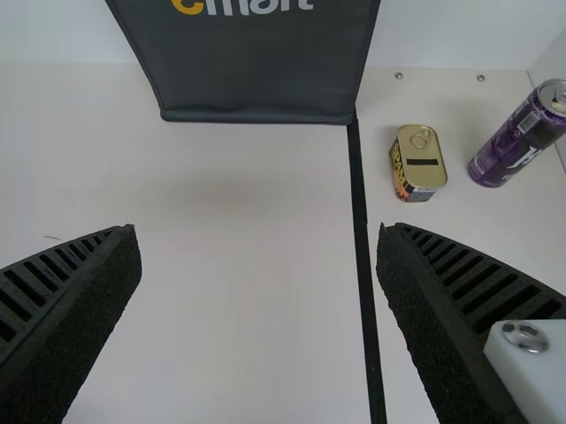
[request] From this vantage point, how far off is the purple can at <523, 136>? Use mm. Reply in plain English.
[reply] 399 millimetres from the camera.
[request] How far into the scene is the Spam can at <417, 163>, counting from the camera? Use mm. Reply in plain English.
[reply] About 463 millimetres from the camera.
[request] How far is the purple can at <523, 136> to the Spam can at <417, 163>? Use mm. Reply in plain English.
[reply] Roughly 120 millimetres.
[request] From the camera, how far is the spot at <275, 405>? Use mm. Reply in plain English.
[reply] Roughly 382 millimetres.
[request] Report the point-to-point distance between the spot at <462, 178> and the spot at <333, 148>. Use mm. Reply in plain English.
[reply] Around 193 millimetres, point to point.
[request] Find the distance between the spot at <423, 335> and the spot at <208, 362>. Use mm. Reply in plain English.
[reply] Estimated: 370 millimetres.
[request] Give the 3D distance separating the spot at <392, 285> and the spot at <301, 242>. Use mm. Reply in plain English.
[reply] Around 362 millimetres, point to point.
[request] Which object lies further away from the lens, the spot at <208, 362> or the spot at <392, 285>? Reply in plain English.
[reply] The spot at <208, 362>, it's more distant.
